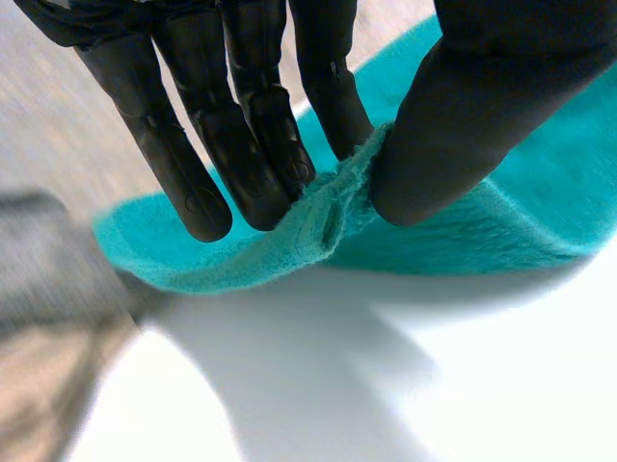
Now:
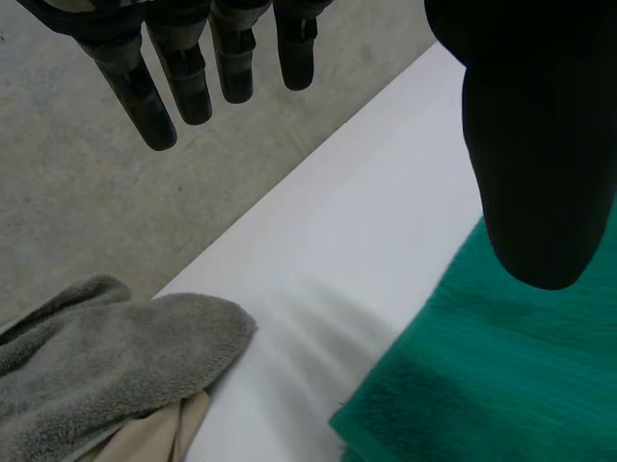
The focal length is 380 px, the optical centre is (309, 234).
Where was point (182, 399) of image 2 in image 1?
[102, 317]
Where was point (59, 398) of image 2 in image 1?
out of view
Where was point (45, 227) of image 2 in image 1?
out of view
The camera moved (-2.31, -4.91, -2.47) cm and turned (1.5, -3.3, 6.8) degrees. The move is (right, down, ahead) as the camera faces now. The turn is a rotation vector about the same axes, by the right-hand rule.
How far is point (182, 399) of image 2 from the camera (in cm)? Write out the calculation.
Same point in image 1: (102, 317)
Lens distortion: small
Corrected for the turn = (102, 317) rotated by (-1.5, 3.3, -6.8) degrees = (140, 347)
Shift in y = 347 − 399 = -52 px
Pixels from centre = 347 − 234 = 113 px
Depth = (focal length × move down − pixels from centre × move ahead) ÷ shift = (380 × (-4.91) − 113 × (-2.47)) ÷ (-52) = (-1865.8 − (-279.11)) ÷ (-52) = -1586.69 ÷ (-52) = 30.5 cm
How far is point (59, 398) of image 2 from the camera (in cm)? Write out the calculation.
Same point in image 1: out of view, so can't triangulate
Depth ≈ 24.8 cm
